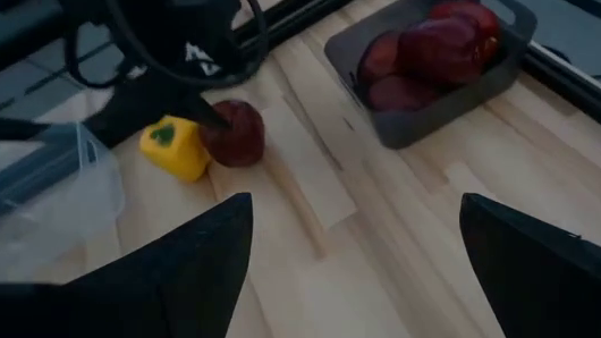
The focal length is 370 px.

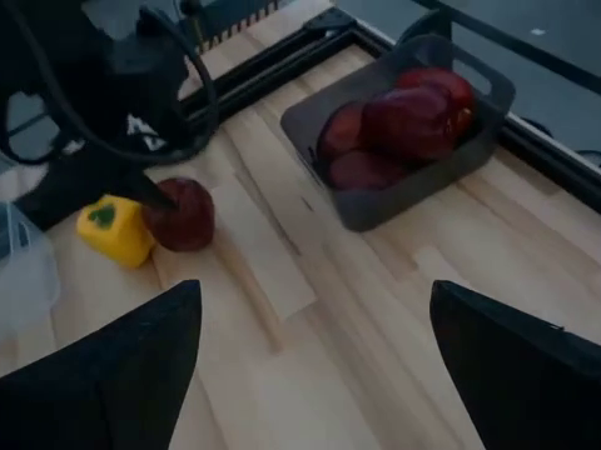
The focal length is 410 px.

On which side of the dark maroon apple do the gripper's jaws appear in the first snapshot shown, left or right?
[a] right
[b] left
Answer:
b
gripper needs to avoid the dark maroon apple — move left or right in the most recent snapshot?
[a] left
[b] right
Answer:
a
